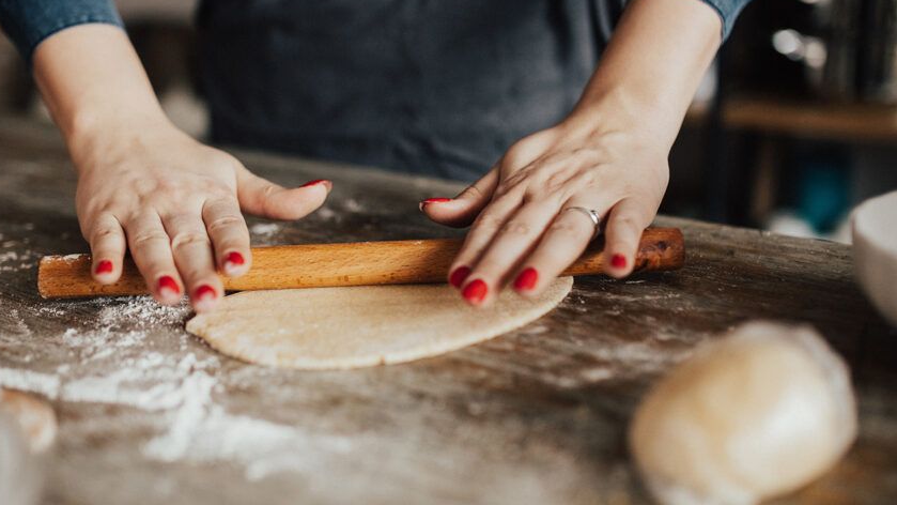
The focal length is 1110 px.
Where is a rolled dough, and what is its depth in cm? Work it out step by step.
Position in the image: (360, 324)
Edge pixels: (190, 331), (568, 291)
Apparent size = sqrt((568 - 190)^2 + (331 - 291)^2) = 380 px
True size: about 21.4 cm
Depth = focal length * true size / apparent size = 1110 * 21.4 / 380 = 62.5 cm
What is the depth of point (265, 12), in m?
1.017
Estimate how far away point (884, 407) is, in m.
0.543
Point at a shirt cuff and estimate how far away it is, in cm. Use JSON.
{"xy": [49, 2], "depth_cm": 79.6}
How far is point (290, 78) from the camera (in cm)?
103.6
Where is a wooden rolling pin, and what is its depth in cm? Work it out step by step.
Position in the image: (341, 268)
Edge pixels: (39, 280), (683, 249)
Apparent size = sqrt((683 - 39)^2 + (280 - 249)^2) = 645 px
True size: about 39.2 cm
Depth = focal length * true size / apparent size = 1110 * 39.2 / 645 = 67.5 cm
